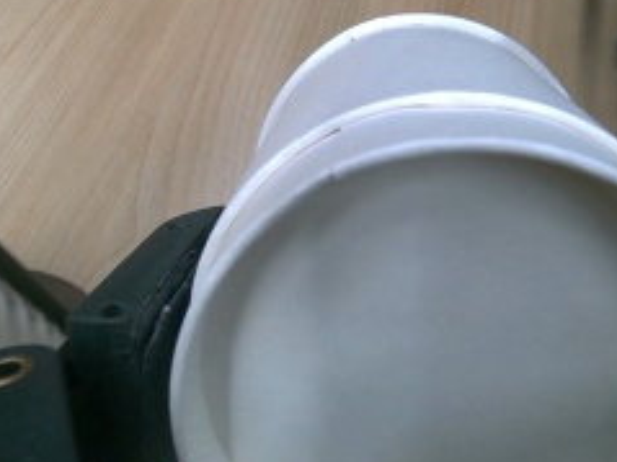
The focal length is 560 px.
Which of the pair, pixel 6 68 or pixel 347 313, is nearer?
pixel 347 313

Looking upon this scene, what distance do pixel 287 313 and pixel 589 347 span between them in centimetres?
3.6

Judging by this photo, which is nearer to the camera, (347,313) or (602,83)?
(347,313)

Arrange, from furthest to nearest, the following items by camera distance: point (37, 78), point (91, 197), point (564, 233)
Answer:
point (37, 78)
point (91, 197)
point (564, 233)

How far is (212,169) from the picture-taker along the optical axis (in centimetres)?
27.0

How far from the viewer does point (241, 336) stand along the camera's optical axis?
2.72 inches

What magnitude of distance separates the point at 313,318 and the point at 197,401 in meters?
0.018

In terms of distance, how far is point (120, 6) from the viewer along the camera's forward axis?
31.8 cm

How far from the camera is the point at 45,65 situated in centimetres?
30.1

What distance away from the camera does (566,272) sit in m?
0.061

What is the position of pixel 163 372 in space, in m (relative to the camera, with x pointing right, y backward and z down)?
(-0.018, -0.074, 0.018)

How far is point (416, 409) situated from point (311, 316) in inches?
0.71

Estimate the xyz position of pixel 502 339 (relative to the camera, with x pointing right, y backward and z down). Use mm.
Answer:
(23, -65, 13)

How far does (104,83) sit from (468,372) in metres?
0.274

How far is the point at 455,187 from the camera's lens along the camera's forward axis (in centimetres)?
5.9

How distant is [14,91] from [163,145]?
0.084 meters

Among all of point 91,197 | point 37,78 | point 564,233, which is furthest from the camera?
point 37,78

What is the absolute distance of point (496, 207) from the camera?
0.060 metres

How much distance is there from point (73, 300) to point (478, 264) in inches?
8.16

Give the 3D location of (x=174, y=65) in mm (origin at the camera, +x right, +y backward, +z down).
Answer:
(-69, -298, -86)

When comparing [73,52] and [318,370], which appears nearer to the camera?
[318,370]

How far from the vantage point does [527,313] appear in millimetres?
63

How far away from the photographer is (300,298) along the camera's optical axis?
2.61 inches
